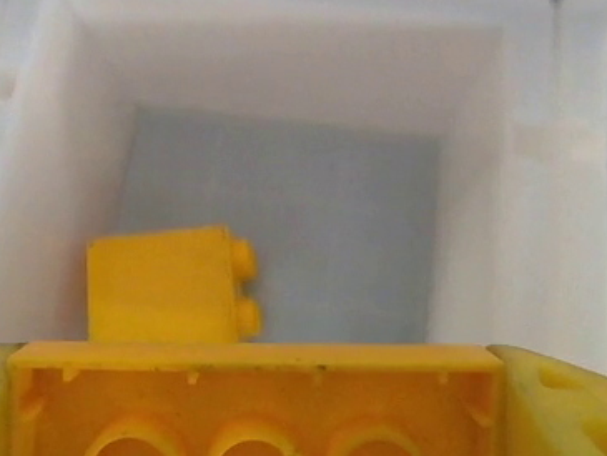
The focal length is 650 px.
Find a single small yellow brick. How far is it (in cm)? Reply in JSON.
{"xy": [172, 287], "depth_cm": 17.0}
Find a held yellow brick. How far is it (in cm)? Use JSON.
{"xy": [256, 451], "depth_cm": 8.1}
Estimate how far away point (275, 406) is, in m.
0.082
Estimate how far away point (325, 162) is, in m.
0.207
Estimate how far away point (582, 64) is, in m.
0.131
